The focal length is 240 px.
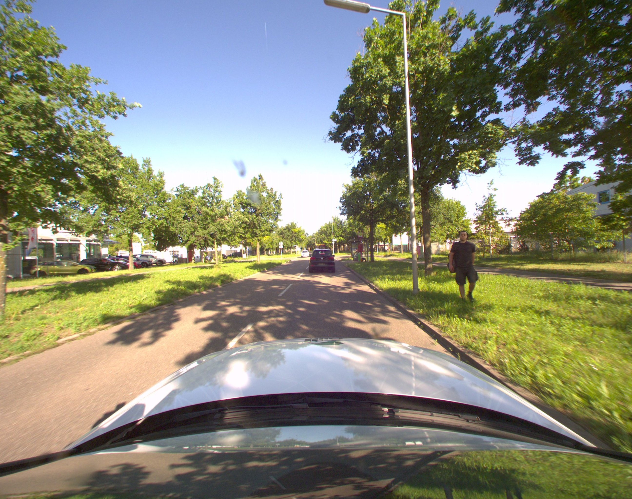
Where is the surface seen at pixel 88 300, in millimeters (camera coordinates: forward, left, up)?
(8195, 8049, -1805)

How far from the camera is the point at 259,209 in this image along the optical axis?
2761 cm

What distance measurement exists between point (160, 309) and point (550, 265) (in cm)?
1751

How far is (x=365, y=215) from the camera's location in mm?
22627

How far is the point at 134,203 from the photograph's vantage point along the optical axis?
366 inches

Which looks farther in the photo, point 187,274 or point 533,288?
point 187,274

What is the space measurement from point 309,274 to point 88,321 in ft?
36.1

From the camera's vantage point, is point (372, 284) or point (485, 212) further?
point (485, 212)

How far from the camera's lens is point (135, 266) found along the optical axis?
28.6 metres

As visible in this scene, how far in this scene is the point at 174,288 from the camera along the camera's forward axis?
981 centimetres

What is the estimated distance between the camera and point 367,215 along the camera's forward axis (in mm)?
22455

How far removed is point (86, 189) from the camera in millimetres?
8296

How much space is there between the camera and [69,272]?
21527mm

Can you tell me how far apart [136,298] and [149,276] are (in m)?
8.53

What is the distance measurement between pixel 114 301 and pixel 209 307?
384 centimetres

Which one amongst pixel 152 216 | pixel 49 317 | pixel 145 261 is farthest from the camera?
pixel 145 261

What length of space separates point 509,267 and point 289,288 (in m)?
11.7

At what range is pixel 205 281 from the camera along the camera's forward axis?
1216cm

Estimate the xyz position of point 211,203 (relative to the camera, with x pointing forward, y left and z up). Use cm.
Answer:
(1841, 850, 341)

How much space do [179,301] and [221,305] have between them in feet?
7.63

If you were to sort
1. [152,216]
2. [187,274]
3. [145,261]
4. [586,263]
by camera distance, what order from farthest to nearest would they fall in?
[145,261], [152,216], [187,274], [586,263]

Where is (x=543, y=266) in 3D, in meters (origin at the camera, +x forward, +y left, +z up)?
(11.77, -11.10, -0.92)

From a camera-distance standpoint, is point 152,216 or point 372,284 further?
point 152,216
